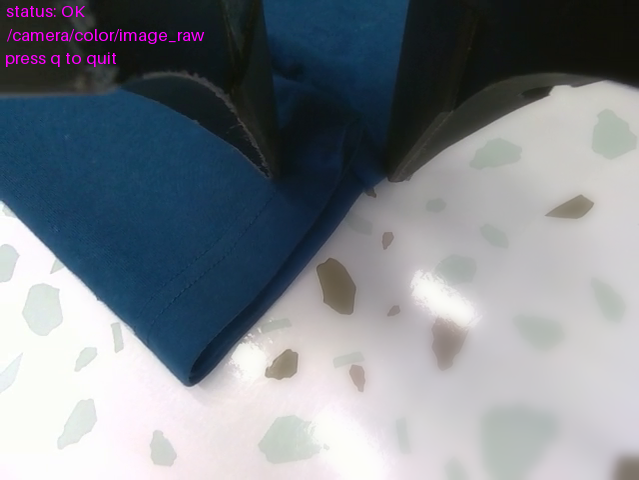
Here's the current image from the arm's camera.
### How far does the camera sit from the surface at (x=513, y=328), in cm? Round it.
13 cm

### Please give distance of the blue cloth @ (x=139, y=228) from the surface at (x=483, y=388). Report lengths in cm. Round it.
13 cm

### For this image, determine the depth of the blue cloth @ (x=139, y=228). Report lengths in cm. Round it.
15 cm

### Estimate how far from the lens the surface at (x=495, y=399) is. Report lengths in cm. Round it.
13 cm

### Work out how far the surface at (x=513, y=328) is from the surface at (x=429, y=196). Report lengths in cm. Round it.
6 cm

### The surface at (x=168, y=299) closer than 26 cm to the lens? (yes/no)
Yes

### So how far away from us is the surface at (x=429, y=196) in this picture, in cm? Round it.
15 cm

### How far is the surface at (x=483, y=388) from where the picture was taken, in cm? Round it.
13 cm

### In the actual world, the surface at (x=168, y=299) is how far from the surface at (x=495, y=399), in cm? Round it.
12 cm

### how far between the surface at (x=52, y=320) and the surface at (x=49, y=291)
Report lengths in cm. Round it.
1 cm

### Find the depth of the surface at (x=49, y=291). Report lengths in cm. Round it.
15 cm

